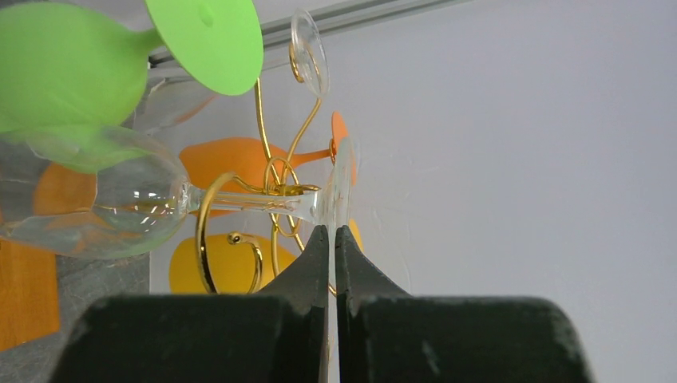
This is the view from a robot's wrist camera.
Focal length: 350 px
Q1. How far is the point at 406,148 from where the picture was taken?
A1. 481 millimeters

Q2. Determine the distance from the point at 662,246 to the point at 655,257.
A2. 14 millimeters

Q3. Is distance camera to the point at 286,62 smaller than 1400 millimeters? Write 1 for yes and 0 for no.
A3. 1

